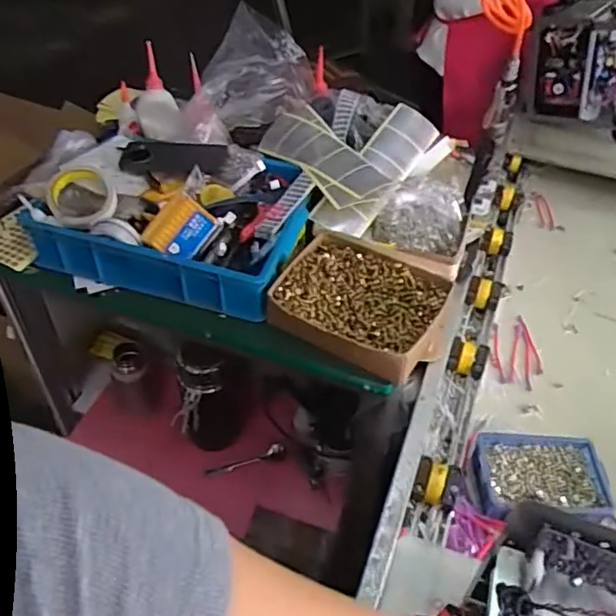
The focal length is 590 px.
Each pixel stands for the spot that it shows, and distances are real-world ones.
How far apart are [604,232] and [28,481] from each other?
1.174 m

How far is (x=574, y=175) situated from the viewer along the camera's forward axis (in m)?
1.238

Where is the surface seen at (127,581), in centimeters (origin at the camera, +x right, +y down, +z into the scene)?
(-5.8, 8.9, 19.0)

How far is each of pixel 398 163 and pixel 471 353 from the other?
0.346 metres

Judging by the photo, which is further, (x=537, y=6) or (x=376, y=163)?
(x=537, y=6)

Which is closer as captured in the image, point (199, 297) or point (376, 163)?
point (199, 297)

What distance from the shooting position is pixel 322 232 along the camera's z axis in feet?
2.929

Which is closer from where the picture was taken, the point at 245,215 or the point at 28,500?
the point at 28,500

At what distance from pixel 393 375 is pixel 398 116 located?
501 mm

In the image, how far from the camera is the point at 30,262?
90.2 cm

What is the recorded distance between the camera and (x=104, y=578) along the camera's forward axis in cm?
18.8

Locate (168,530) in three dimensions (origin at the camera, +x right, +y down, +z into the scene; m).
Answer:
(-0.049, 0.079, 0.208)

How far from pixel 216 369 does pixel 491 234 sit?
53.0 cm

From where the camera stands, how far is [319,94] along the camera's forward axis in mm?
1060

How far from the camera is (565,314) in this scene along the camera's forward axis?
3.206 ft

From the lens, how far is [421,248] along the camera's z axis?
0.882 m

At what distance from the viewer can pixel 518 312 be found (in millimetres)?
973

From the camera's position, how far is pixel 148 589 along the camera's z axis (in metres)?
0.192

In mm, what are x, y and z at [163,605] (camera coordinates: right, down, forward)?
(-47, 98, 193)

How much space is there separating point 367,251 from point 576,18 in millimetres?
752

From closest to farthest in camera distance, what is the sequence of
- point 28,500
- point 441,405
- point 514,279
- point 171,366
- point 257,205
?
point 28,500 → point 441,405 → point 257,205 → point 514,279 → point 171,366

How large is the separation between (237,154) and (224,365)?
34.8 cm

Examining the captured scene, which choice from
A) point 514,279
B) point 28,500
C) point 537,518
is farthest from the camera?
point 514,279
